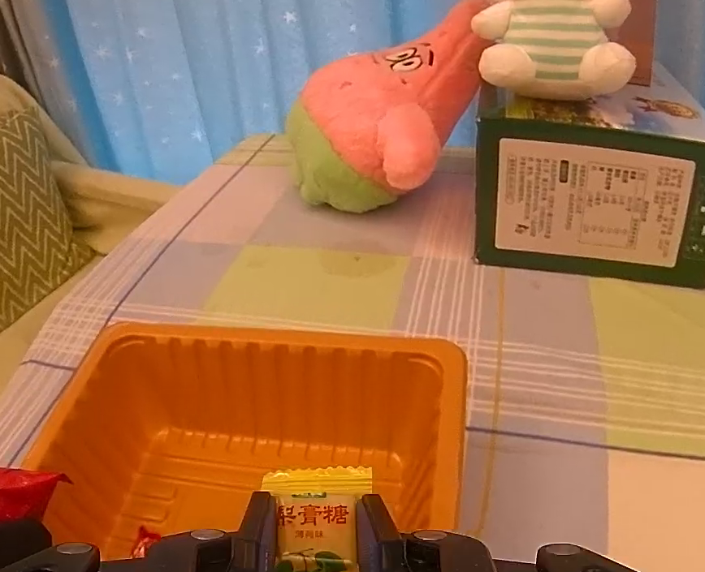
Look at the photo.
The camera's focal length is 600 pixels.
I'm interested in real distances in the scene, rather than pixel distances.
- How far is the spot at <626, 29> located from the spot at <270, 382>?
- 431 mm
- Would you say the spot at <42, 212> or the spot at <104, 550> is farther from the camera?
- the spot at <42, 212>
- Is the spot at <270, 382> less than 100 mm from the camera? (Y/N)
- N
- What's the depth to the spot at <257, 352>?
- 332 mm
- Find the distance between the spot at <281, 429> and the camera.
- 349 mm
